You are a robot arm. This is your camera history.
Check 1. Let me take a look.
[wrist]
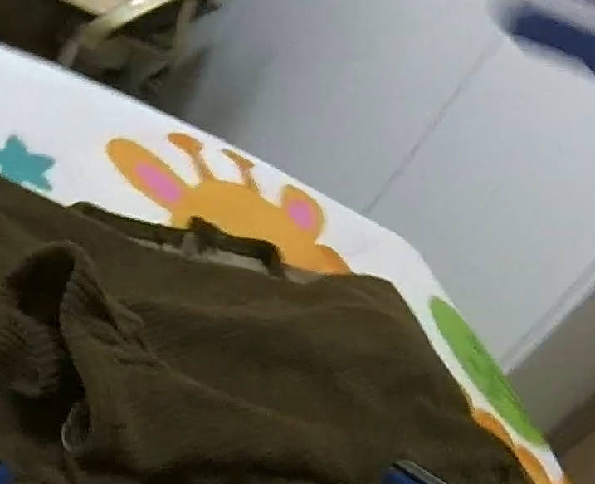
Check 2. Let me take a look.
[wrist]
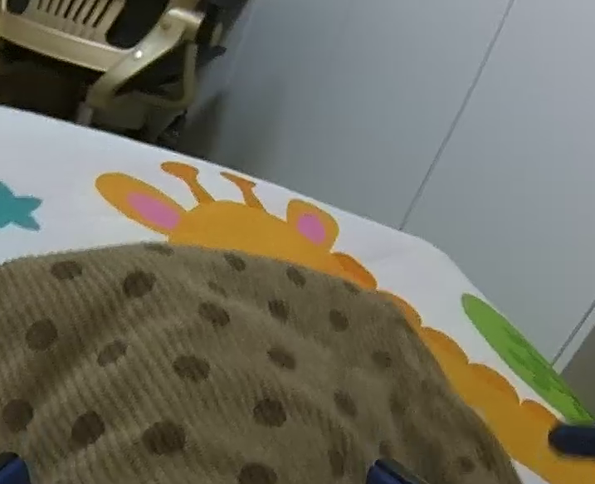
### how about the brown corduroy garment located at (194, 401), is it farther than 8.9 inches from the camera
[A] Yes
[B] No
[B] No

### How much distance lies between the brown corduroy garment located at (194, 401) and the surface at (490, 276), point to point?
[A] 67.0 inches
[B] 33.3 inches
[B] 33.3 inches

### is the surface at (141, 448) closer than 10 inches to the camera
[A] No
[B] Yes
[B] Yes

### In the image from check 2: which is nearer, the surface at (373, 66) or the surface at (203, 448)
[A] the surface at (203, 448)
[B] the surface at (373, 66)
[A] the surface at (203, 448)

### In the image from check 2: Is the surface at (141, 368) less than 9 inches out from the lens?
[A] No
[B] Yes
[B] Yes

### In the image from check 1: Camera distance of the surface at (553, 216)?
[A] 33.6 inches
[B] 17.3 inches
[A] 33.6 inches

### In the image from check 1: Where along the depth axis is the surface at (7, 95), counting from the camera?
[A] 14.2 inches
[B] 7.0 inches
[A] 14.2 inches

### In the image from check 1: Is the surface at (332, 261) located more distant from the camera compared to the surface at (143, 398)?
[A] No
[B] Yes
[B] Yes

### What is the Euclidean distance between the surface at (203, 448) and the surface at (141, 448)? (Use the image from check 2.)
0.6 inches

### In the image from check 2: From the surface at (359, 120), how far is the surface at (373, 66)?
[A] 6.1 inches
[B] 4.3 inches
[B] 4.3 inches

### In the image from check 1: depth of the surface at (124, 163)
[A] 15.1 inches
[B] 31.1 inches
[A] 15.1 inches

